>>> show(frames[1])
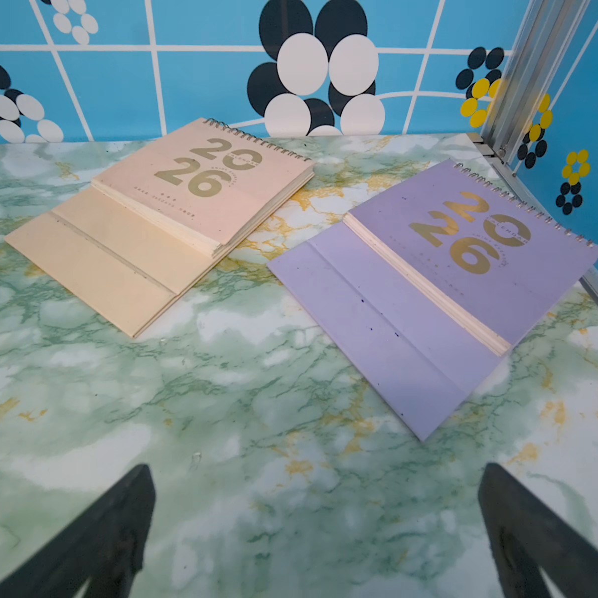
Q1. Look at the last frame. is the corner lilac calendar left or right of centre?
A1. Right.

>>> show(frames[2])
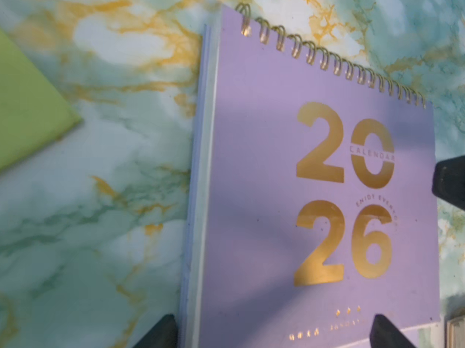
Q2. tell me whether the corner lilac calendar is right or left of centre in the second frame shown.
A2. Right.

